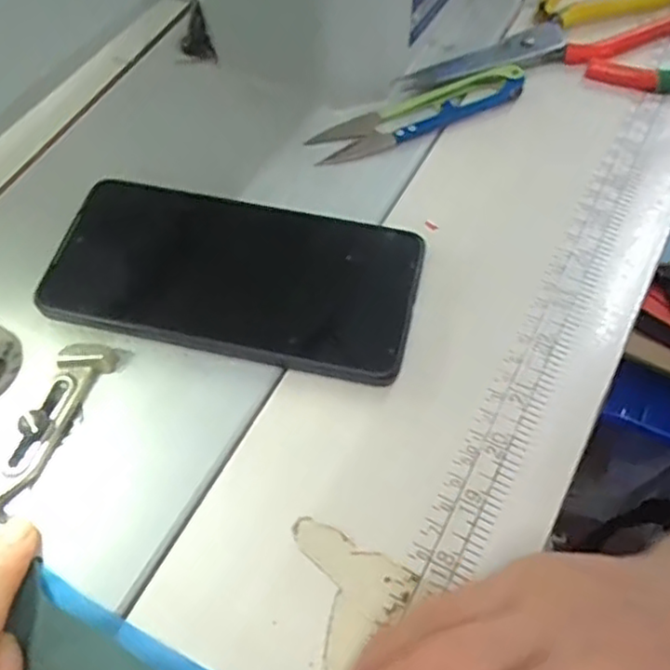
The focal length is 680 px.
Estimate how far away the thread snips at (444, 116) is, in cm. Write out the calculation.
Edges: (306, 146), (518, 66)
Actual span across the line of sight ≈ 11.7 cm
Span in the image = √((518 − 306)² + (146 − 66)²) = 227 px
Distance from the camera = focal length × actual span / span in the image = 680 × 11.7 / 227 = 35.0 cm
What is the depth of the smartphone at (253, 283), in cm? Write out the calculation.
Edges: (61, 240), (413, 310)
Actual span across the line of sight ≈ 16.1 cm
Span in the image = √((413 − 61)² + (310 − 240)²) = 359 px
Distance from the camera = focal length × actual span / span in the image = 680 × 16.1 / 359 = 30.5 cm
